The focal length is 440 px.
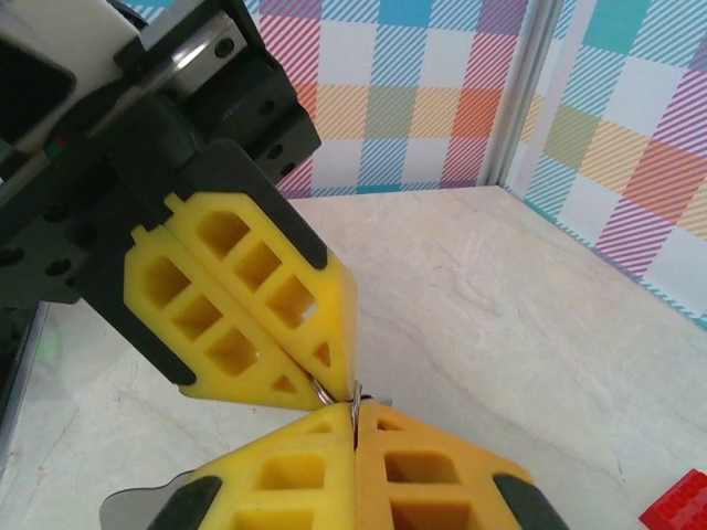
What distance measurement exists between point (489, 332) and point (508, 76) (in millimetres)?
524

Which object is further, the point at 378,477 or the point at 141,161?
the point at 141,161

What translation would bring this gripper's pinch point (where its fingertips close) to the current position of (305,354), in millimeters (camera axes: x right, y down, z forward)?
(-12, -13, 13)

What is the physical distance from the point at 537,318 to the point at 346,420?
0.47m

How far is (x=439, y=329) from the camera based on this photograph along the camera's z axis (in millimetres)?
470

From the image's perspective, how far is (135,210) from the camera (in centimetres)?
10.4

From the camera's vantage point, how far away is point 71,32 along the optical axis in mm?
88

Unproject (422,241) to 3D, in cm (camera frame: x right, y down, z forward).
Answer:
(10.6, -3.6, 62.2)

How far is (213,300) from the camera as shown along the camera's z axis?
0.340 feet

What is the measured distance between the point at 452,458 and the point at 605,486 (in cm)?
35.5

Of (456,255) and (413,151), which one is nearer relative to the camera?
(456,255)

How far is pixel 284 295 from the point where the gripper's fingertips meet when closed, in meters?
0.04

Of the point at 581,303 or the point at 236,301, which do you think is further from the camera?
the point at 581,303

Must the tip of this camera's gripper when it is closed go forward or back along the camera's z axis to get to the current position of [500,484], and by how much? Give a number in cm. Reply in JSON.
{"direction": "back", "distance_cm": 3.1}

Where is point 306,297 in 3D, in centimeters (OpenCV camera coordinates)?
(-1.1, 0.8, 11.2)

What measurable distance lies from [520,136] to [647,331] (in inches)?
17.54

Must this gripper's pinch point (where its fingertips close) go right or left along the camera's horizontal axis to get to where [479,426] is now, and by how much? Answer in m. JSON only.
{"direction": "right", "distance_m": 0.112}

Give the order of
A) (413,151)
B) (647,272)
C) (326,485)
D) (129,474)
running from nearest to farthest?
(326,485) < (129,474) < (647,272) < (413,151)

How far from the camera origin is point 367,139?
0.74 meters

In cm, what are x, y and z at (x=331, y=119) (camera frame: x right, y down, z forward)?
(-2.6, -23.7, 70.1)

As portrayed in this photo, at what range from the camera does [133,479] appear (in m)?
0.30

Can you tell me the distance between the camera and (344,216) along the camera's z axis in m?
0.66

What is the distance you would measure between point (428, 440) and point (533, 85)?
83.3 cm

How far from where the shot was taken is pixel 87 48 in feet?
0.32

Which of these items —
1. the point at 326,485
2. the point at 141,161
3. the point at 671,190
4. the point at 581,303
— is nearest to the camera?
the point at 326,485

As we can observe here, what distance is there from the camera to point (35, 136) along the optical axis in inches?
4.25

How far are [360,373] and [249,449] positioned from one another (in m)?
0.34
